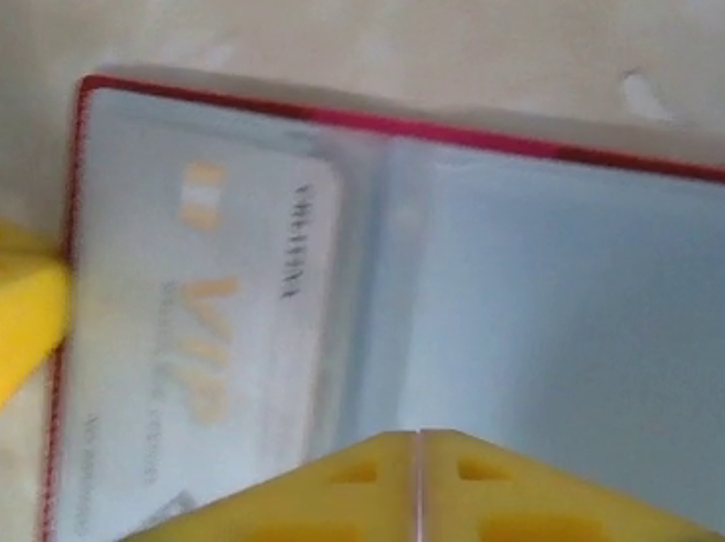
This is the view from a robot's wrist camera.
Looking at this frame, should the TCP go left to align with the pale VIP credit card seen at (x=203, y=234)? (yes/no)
Yes.
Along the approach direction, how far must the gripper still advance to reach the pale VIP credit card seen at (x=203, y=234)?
The axial distance from the jaws to the pale VIP credit card seen at (x=203, y=234) is 4.8 centimeters.
